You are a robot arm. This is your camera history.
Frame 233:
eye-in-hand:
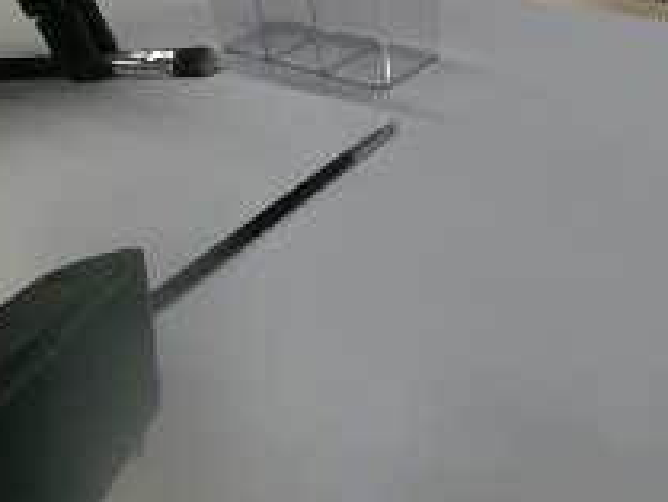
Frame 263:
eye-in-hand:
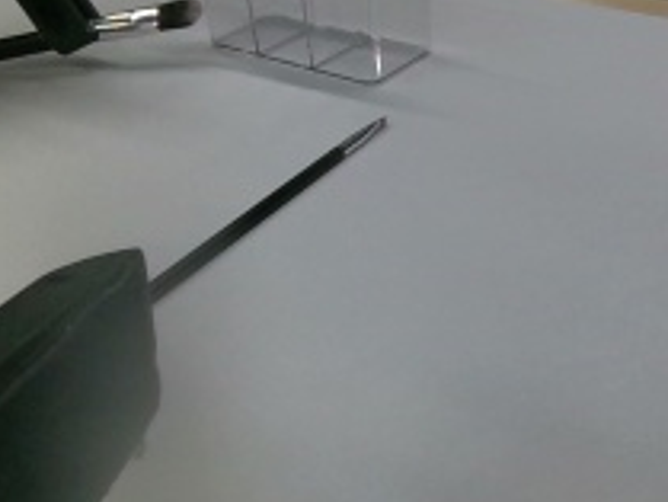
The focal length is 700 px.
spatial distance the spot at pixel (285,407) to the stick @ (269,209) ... 100 mm.
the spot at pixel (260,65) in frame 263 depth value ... 399 mm.
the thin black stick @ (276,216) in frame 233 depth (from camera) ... 279 mm.
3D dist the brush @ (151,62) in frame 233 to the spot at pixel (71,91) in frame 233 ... 45 mm.
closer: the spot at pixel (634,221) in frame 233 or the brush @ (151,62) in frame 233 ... The spot at pixel (634,221) in frame 233.
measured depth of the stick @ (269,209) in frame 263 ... 281 mm.
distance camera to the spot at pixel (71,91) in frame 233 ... 402 mm.
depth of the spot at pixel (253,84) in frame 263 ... 379 mm.
